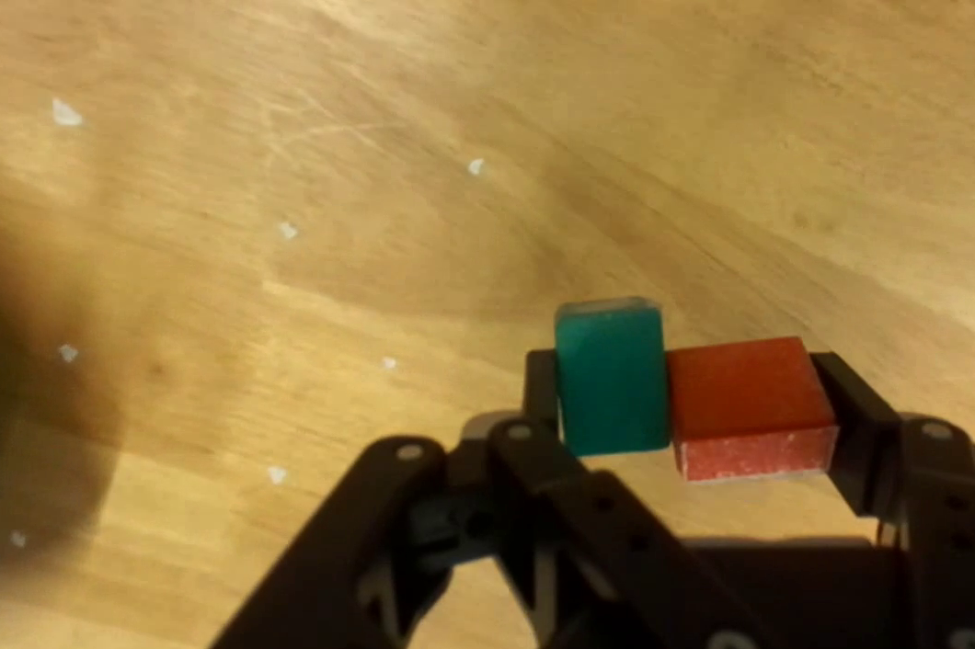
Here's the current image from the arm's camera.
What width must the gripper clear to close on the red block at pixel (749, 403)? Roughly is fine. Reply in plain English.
I'd put it at 3 centimetres.
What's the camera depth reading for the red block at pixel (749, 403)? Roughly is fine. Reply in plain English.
The camera is 15 centimetres from the red block at pixel (749, 403).
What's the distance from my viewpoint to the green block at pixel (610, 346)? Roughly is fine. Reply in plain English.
About 16 centimetres.
